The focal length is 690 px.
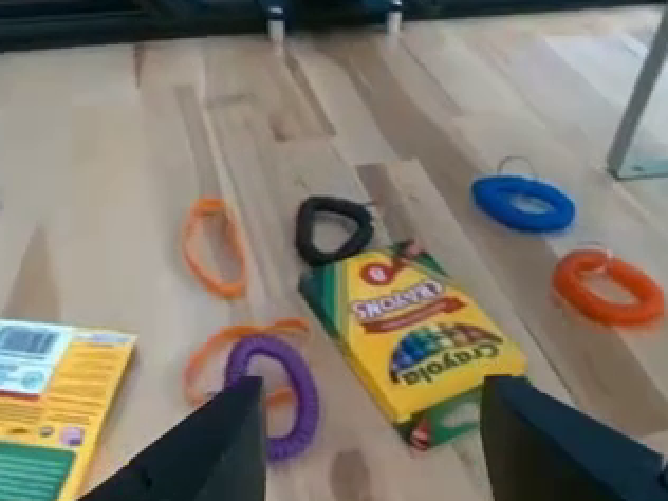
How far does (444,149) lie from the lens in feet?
1.539

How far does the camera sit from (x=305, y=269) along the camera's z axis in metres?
0.371

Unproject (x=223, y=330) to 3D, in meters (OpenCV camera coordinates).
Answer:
(-0.054, 0.039, 0.331)

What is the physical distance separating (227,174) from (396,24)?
26.2 cm

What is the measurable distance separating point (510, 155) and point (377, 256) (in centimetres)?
15.6

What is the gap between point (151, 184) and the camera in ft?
1.395

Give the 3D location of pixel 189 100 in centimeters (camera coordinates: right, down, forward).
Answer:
(-10.7, -11.0, 50.7)

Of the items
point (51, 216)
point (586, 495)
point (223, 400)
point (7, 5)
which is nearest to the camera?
point (586, 495)

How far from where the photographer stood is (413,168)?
450 millimetres

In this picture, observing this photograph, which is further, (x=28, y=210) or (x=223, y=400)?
(x=28, y=210)

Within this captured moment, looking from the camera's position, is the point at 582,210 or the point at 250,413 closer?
the point at 250,413

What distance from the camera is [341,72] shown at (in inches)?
21.73

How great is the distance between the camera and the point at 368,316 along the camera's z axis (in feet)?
1.088

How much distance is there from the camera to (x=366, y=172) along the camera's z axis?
0.446 meters

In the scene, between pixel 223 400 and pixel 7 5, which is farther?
pixel 7 5

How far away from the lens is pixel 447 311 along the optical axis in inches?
13.25

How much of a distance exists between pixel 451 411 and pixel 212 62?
0.371 meters

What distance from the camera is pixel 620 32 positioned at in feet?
2.082

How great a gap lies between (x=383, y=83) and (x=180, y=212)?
0.215 m

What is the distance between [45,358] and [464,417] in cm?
18.8

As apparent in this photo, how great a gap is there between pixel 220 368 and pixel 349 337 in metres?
0.062

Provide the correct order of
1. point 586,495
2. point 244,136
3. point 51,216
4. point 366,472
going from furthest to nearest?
point 244,136
point 51,216
point 366,472
point 586,495

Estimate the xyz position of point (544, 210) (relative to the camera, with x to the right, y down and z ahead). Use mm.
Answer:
(128, -24, 419)
